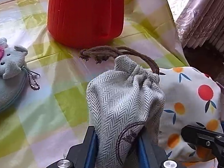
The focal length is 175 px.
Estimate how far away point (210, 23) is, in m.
1.17
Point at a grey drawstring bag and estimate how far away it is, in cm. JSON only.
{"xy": [124, 100], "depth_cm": 11.0}
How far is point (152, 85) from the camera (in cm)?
12.8
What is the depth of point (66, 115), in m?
0.21
